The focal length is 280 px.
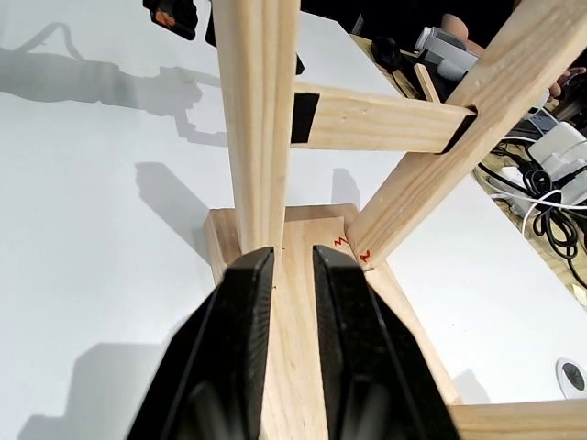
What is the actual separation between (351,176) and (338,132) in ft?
0.664

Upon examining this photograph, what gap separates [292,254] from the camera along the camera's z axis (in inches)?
8.39

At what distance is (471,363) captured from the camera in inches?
9.42

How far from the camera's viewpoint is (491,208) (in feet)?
1.314

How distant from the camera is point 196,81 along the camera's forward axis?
32.8cm

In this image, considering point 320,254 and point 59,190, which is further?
point 59,190

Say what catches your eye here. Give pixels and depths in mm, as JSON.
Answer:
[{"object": "crossbar", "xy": [375, 116], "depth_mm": 132}]

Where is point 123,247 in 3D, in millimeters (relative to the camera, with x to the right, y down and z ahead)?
(-119, 7, 195)

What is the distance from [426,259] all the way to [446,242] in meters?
0.050

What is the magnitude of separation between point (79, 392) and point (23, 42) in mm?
344

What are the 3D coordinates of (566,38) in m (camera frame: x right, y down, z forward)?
(0.119, -0.086, 0.116)

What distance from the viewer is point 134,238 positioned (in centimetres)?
20.1

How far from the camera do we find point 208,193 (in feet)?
0.803

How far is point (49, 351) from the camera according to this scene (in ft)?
0.486

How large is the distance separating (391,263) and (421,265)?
3.8 centimetres

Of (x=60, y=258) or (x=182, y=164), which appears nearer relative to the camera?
(x=60, y=258)

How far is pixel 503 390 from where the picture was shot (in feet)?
0.770

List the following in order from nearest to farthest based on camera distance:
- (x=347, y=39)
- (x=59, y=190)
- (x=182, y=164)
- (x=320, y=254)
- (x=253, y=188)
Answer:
(x=320, y=254), (x=253, y=188), (x=59, y=190), (x=182, y=164), (x=347, y=39)
